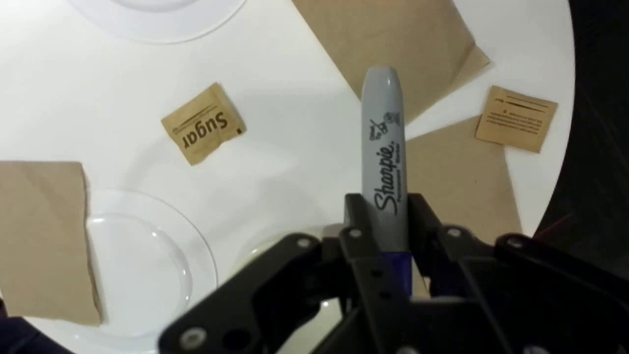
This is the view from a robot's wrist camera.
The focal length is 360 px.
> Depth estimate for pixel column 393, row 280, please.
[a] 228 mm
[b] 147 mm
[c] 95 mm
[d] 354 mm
c
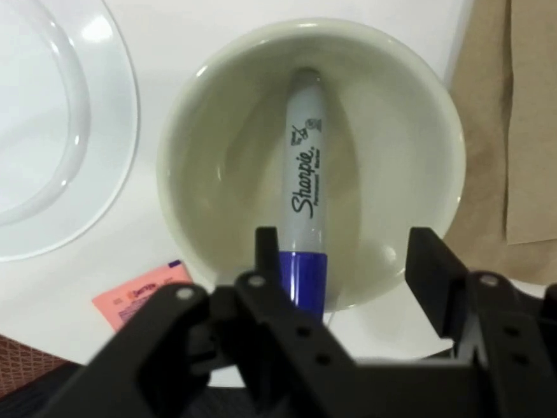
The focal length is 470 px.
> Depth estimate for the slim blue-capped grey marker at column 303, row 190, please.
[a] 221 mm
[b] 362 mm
a
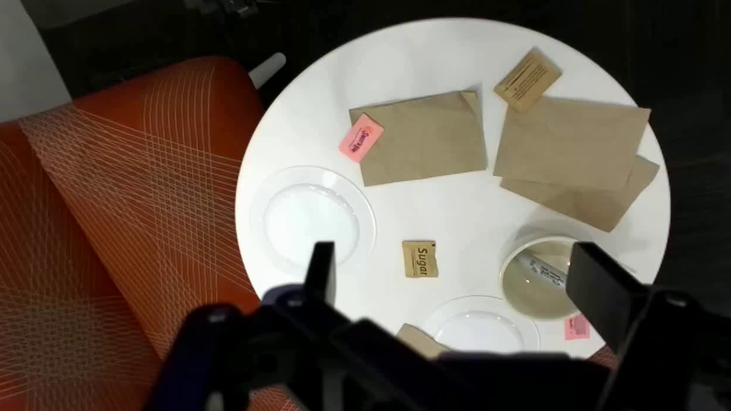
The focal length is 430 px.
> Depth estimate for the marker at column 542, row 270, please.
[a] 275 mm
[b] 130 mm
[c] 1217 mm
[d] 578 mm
d
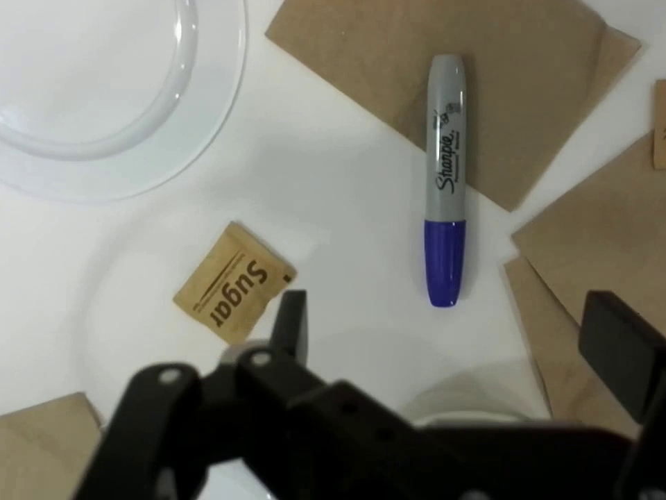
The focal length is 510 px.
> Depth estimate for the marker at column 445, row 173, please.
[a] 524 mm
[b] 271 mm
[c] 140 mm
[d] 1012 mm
b
